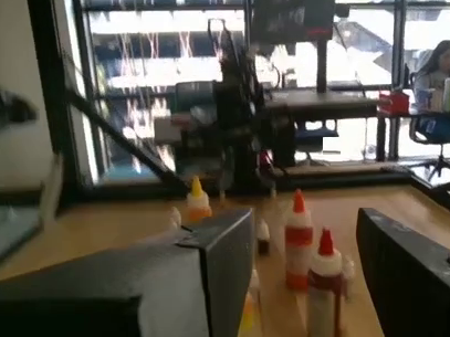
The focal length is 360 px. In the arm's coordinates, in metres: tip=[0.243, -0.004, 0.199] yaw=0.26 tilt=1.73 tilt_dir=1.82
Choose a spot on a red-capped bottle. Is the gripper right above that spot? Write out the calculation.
Red-capped bottle: pixel (325, 270)
Spot straight below the gripper: below the picture
Gap right in the picture ≈ 0.026 m
Gap up in the picture ≈ 0.189 m
Picture right, in the arm's axes = (cos(yaw), sin(yaw)) = (cos(0.26), sin(0.26)) = (0.966, 0.257)
Picture up, in the arm's axes = (-sin(yaw), cos(yaw)) = (-0.257, 0.966)
Move = gap right × picture right + gap up × picture up = 0.026 × (0.966, 0.257) + 0.189 × (-0.257, 0.966) = (-0.023, 0.189) m
Goal = tip + move = (0.243, -0.004) + (-0.023, 0.189) = (0.220, 0.185) m
Length of the move = √((-0.023)² + 0.189²) = 0.190 m
Lined up (within 0.02 m)? 0.190 ≥ 0.02, so no
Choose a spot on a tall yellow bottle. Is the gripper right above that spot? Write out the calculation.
Tall yellow bottle: pixel (195, 202)
Spot straight below the gripper: below the picture
Gap right in the picture ≈ -0.126 m
Gap up in the picture ≈ 0.357 m
Picture right, in the arm's axes = (cos(yaw), sin(yaw)) = (cos(0.26), sin(0.26)) = (0.966, 0.257)
Picture up, in the arm's axes = (-sin(yaw), cos(yaw)) = (-0.257, 0.966)
Move = gap right × picture right + gap up × picture up = -0.126 × (0.966, 0.257) + 0.357 × (-0.257, 0.966) = (-0.213, 0.312) m
Goal = tip + move = (0.243, -0.004) + (-0.213, 0.312) = (0.030, 0.308) m
Length of the move = √((-0.213)² + 0.312²) = 0.378 m
Lined up (within 0.02 m)? 0.378 ≥ 0.02, so no
